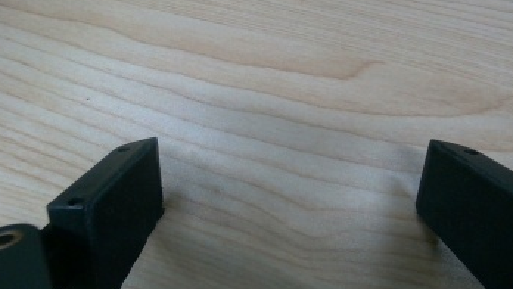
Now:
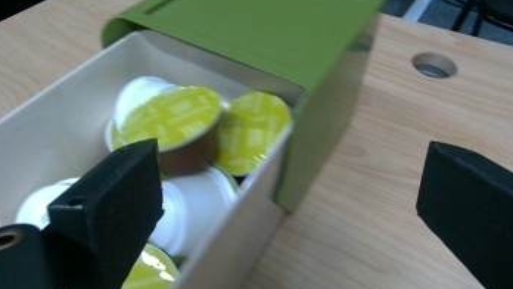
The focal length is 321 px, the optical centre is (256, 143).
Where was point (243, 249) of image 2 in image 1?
out of view
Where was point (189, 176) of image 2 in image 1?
out of view
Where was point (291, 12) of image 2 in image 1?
out of view
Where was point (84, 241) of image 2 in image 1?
on the gripper
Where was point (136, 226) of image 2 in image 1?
on the gripper
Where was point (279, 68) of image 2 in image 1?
out of view
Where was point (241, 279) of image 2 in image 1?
out of view
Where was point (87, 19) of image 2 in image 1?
out of view
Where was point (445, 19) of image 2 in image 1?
out of view
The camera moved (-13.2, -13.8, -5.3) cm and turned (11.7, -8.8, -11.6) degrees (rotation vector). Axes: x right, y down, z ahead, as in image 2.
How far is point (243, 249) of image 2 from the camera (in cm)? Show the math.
In image 1: out of view, so can't triangulate
Depth by eye ~ 17.7 cm
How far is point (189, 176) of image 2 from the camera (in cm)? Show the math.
In image 1: out of view, so can't triangulate
Depth by eye ~ 16.3 cm
